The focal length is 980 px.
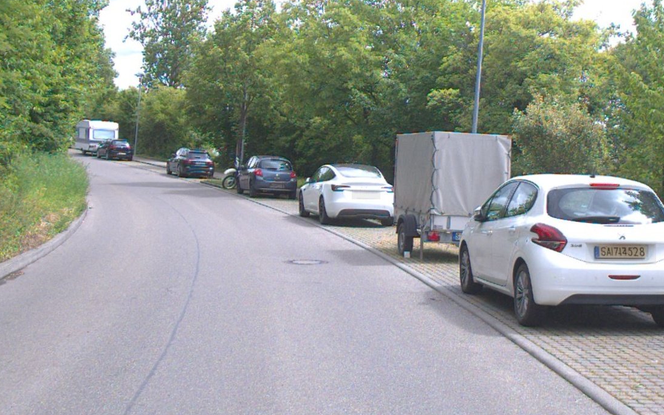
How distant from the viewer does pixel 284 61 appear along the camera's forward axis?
37.3 meters

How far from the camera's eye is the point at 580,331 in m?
9.40

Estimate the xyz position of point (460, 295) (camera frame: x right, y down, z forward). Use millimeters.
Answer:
(1590, 1030, 12048)

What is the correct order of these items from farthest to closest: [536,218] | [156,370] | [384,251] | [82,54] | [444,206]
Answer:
[82,54], [384,251], [444,206], [536,218], [156,370]

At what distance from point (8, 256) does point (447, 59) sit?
1681 centimetres

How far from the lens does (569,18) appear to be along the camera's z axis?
27.3 meters

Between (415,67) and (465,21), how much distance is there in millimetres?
3049

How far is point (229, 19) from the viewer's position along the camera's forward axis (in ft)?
145

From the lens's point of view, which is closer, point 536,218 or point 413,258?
point 536,218

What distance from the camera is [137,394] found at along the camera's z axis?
6967 mm

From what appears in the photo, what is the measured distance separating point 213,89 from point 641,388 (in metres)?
37.7

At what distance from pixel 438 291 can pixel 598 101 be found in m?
14.2

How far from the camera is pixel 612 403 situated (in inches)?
257

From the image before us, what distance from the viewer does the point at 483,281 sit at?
1154cm

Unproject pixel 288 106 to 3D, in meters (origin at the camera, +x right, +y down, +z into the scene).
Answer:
(-2.01, -4.47, 45.72)

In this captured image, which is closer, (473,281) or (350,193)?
(473,281)

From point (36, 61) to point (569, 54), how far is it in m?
13.6

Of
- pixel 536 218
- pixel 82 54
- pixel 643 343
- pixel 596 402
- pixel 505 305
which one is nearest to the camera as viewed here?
pixel 596 402

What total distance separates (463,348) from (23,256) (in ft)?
28.7

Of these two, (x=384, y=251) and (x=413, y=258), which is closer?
(x=413, y=258)

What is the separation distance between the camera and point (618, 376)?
288 inches

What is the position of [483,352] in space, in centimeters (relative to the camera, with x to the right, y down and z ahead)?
(132, 120, 851)

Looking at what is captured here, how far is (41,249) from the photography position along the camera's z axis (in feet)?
53.8
